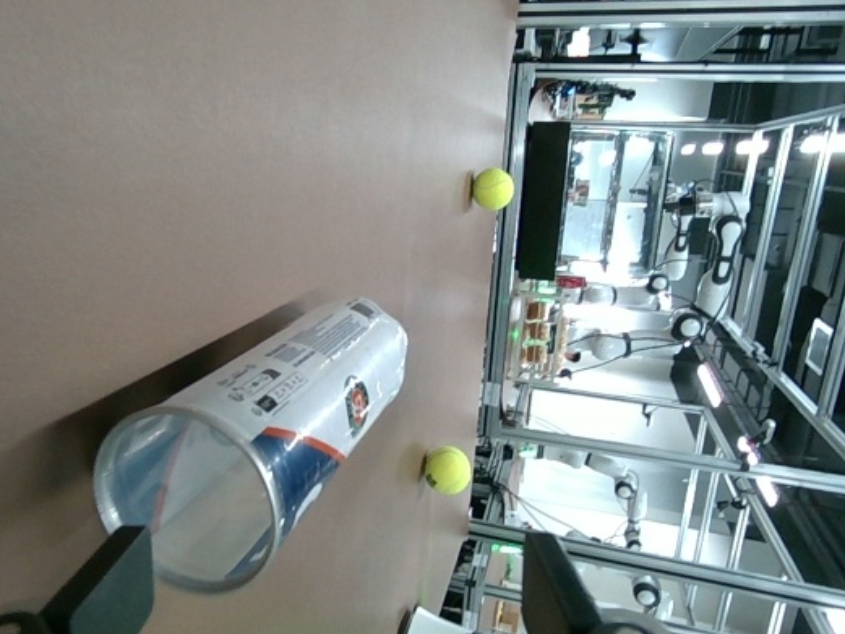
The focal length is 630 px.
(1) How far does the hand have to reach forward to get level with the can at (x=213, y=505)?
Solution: Approximately 101 mm
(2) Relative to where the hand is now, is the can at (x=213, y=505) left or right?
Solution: Left
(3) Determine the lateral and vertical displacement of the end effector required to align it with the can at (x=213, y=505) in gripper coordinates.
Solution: 60 mm to the left / 22 mm down
